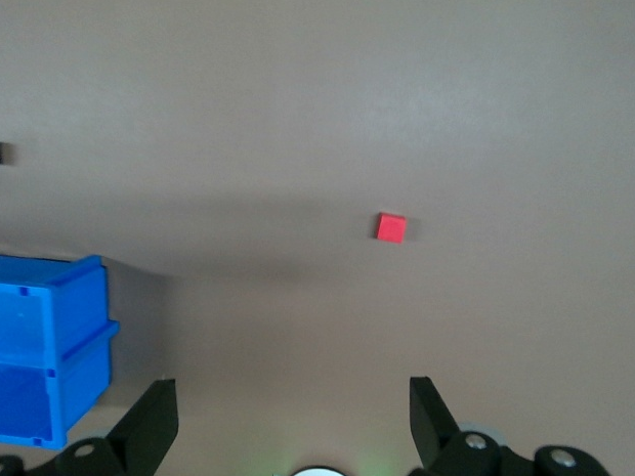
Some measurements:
As far as I can tell, the spot at (217, 112) is 57.9 centimetres from the camera.
Measured in 3D, the distance from the spot at (50, 10) to the spot at (425, 12) is 53.0 centimetres.
In this image, the depth of the spot at (425, 12) is roughly 52.0 centimetres.
Depth-wise, of the spot at (360, 36) and the spot at (247, 282), the nearer is the spot at (360, 36).
The spot at (581, 341) has a depth from the camera of 60.2 centimetres.
From the viewpoint of this photo, the spot at (50, 10) is 57.1 centimetres away.
In this image, the depth of the spot at (624, 468) is roughly 64.5 centimetres.
